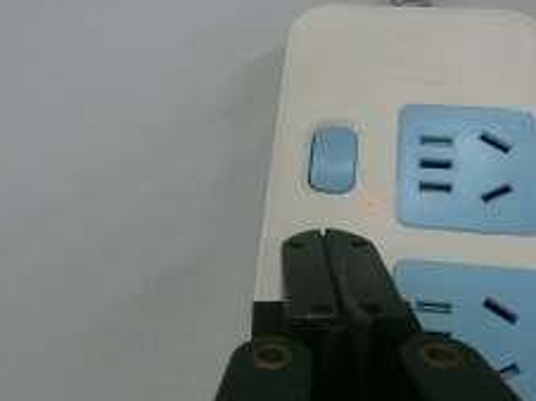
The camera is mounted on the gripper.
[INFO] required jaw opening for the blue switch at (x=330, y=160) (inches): 0.4
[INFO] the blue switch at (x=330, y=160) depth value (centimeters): 12.9
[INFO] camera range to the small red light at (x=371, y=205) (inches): 4.9
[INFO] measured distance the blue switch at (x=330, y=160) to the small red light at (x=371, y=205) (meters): 0.016
